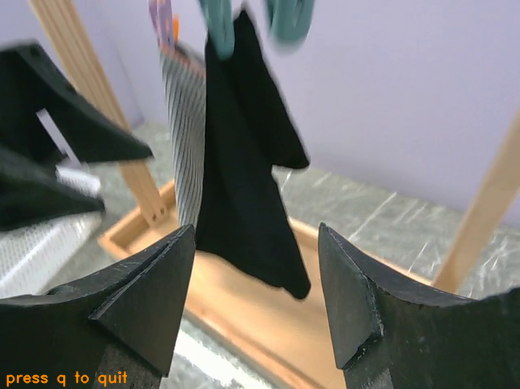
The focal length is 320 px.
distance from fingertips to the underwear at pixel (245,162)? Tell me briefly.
The underwear at pixel (245,162) lies roughly 12.4 centimetres from the fingertips.

